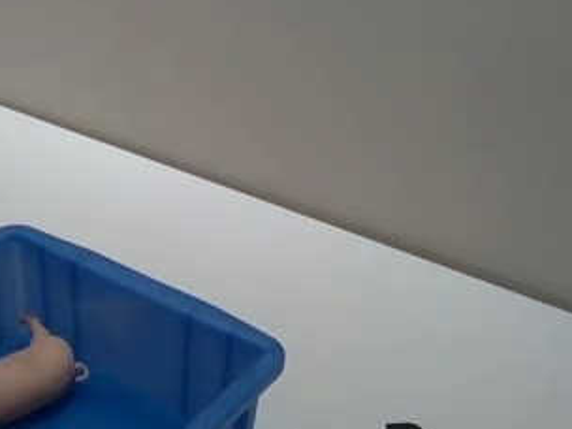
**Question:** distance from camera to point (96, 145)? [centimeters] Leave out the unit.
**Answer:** 65.6

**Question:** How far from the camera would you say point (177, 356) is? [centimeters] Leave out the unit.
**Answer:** 36.4

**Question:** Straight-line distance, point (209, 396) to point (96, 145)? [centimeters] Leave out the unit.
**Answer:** 35.6

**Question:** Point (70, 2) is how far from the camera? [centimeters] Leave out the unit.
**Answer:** 63.1

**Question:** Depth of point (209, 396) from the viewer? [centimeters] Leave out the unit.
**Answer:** 36.2

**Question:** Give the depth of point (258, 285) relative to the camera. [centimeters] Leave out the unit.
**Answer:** 50.3

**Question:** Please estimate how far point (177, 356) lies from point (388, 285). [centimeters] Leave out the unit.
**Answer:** 20.0

